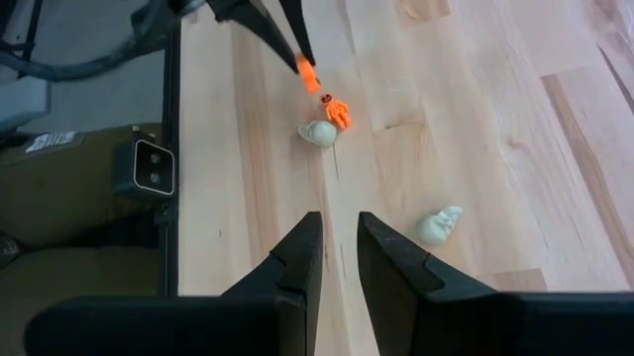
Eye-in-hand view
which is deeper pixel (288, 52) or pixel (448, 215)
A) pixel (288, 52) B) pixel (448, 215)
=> A
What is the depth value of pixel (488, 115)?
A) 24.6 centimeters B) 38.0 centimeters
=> A
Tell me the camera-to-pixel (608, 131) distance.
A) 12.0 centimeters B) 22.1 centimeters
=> B
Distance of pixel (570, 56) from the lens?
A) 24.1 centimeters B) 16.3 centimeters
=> A
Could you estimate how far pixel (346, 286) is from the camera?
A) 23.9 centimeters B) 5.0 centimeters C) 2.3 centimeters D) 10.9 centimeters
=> A
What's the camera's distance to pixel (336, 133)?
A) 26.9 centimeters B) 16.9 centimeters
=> A
